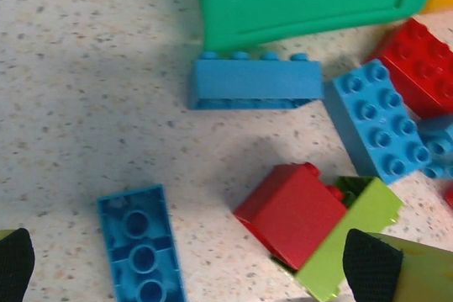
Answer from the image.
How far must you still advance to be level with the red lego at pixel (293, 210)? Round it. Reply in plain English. In the gripper's forward direction, the gap from the tips to the red lego at pixel (293, 210) measures 5 cm.
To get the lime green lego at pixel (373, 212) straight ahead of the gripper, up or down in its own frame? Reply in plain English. In the gripper frame, the vertical direction toward the lime green lego at pixel (373, 212) is down.
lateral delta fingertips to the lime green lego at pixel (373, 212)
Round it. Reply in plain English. The side-to-side move that centers the gripper on the lime green lego at pixel (373, 212) is 9 cm to the right.
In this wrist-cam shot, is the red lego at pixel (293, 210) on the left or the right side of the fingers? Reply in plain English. In this image, the red lego at pixel (293, 210) sits on the gripper's right.
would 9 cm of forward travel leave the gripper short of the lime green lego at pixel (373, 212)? no
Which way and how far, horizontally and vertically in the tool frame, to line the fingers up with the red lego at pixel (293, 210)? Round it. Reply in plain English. The in-plane displacement from the gripper axis to the red lego at pixel (293, 210) amounts to 5 cm to the right and 3 cm down.
